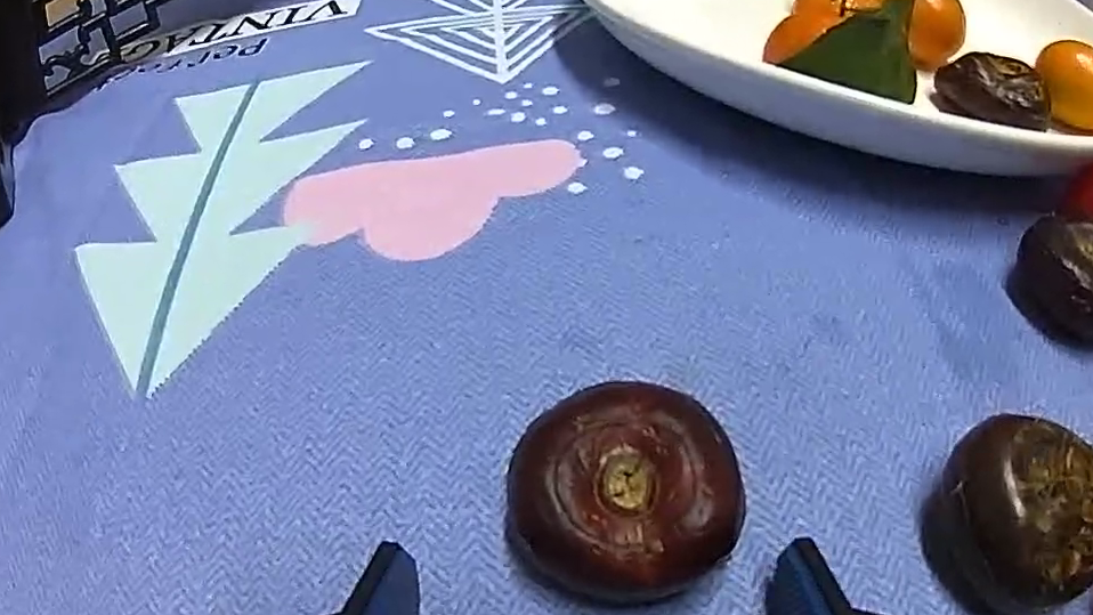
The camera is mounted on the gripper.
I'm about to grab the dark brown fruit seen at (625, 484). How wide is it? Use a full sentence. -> The dark brown fruit seen at (625, 484) has a width of 4.0 centimeters.
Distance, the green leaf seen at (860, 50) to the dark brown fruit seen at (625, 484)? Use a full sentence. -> The green leaf seen at (860, 50) and the dark brown fruit seen at (625, 484) are 13.4 centimeters apart.
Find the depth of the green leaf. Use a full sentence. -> Along the camera's viewing axis, the green leaf is 16.5 centimeters out.
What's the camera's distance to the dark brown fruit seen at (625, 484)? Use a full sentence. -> The dark brown fruit seen at (625, 484) appears at a camera distance of 11.5 centimeters.
